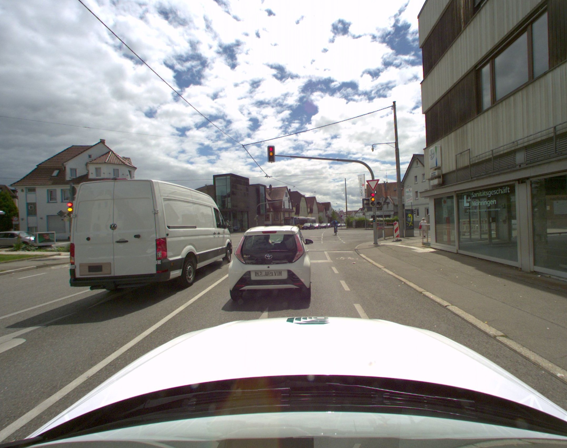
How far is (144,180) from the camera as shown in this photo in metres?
5.62

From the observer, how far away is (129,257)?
18.0ft

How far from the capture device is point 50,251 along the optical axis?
18335 millimetres

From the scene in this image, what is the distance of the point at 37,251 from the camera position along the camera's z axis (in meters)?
17.9

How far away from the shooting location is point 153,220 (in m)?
5.54

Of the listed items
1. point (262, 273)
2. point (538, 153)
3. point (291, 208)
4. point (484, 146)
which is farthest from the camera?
point (291, 208)

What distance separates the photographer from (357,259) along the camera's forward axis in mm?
10089

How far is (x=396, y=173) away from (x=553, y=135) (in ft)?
59.2

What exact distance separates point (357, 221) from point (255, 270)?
44446 mm

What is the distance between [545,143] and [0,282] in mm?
16199

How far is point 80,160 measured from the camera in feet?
123

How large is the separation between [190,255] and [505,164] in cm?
894

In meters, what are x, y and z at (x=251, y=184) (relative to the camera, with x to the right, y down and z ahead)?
(-6.31, -7.91, 52.90)

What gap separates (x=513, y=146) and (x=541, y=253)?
379 centimetres

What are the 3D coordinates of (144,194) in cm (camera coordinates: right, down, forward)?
(-285, -61, 556)

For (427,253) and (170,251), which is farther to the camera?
(427,253)

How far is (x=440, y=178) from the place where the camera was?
9649 mm

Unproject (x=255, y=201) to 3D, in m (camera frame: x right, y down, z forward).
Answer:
(-5.43, -4.33, 51.39)

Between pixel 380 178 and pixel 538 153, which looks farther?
pixel 380 178

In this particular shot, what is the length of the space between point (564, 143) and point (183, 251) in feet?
28.6

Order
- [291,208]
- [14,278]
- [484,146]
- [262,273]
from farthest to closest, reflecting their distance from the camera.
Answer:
[291,208]
[14,278]
[484,146]
[262,273]

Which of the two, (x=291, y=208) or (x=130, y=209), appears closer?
(x=130, y=209)

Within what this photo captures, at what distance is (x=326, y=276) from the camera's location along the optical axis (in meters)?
7.12
